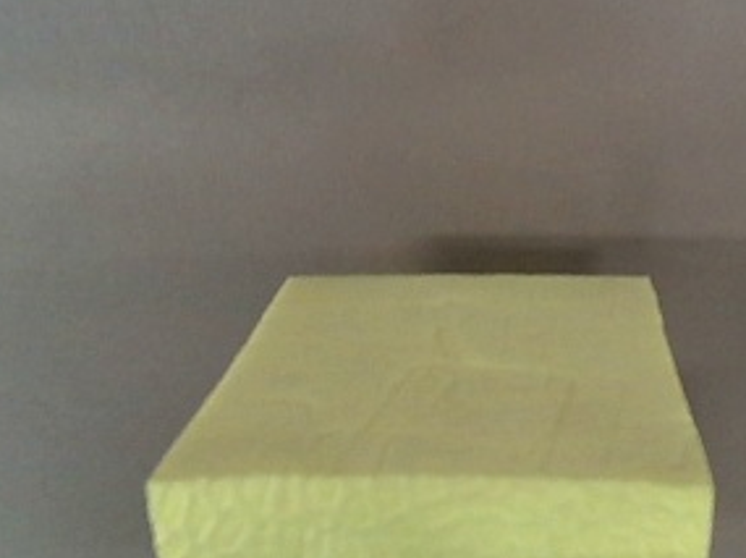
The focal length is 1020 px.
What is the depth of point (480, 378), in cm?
13.1
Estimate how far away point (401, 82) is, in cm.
17.4
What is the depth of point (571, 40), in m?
0.168
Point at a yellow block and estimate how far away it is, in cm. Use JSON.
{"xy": [430, 514], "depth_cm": 11.0}
